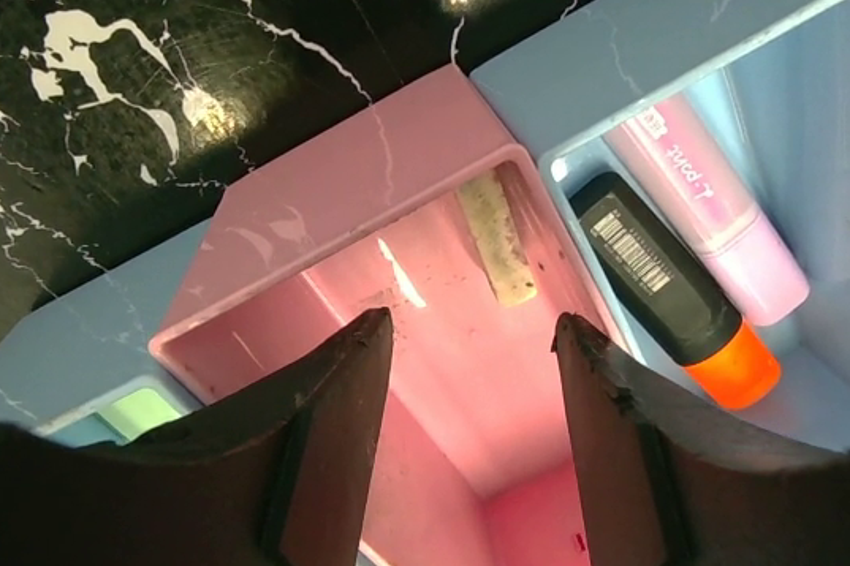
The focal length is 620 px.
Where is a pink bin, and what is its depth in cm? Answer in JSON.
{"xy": [352, 223], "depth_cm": 11.1}
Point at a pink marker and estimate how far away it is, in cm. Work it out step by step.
Location: (664, 144)
Edges: (681, 235), (746, 190)
Apparent span = sqrt((746 - 681)^2 + (235 - 190)^2) = 79 px
Physical span ≈ 2.3 cm
Distance = focal length * physical span / apparent span = 620 * 2.3 / 79 = 18.1 cm
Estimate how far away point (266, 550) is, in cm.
6.5
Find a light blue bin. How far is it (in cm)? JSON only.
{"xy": [847, 389], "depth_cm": 21.7}
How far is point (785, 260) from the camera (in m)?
0.19
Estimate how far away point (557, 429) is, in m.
0.23
